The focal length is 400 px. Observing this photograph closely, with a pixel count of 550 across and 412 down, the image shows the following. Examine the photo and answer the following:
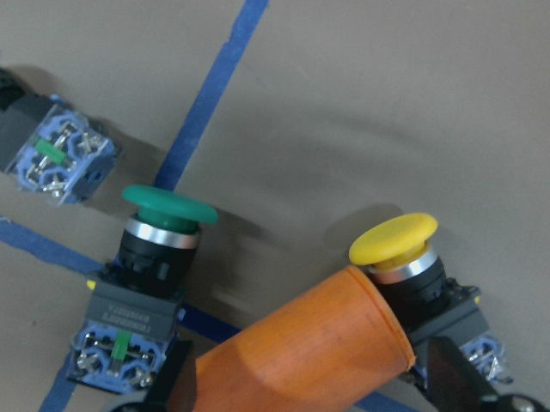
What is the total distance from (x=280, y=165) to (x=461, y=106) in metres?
0.093

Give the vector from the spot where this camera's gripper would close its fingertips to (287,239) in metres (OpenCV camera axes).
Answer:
(-0.008, -0.043, 0.026)

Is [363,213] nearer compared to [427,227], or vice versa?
[427,227]

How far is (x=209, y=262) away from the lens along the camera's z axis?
0.183 meters

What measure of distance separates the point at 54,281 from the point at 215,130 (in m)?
0.099

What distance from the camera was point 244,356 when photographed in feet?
0.453

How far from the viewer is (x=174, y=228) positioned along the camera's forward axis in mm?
154

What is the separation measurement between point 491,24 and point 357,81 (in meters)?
0.075

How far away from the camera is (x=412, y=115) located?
0.632ft

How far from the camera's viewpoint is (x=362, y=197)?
0.190m

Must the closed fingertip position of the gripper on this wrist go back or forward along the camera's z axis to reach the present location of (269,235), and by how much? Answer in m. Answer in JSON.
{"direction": "forward", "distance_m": 0.025}

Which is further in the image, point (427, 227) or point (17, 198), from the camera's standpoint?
point (17, 198)

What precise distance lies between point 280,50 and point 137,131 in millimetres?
77

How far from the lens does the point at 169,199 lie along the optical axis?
0.494ft

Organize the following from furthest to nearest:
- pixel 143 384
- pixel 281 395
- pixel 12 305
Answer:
pixel 12 305, pixel 143 384, pixel 281 395

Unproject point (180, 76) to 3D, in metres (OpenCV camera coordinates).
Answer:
(-0.045, -0.061, 0.185)

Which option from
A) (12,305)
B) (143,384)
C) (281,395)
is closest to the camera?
(281,395)

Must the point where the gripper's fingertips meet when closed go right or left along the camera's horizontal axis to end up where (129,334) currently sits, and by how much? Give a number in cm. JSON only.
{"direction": "left", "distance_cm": 6.8}

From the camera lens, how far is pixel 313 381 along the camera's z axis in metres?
0.132

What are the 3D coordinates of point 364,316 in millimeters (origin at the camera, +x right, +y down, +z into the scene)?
(29, 36, 133)

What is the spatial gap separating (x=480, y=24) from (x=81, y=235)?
0.710ft

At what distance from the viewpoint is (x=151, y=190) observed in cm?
15.3

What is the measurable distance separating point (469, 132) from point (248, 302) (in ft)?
0.441

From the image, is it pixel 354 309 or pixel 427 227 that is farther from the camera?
pixel 427 227

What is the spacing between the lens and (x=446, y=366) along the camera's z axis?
0.129m

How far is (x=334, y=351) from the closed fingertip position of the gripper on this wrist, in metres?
0.030

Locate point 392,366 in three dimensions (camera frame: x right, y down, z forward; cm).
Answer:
(3.9, 5.4, 13.6)
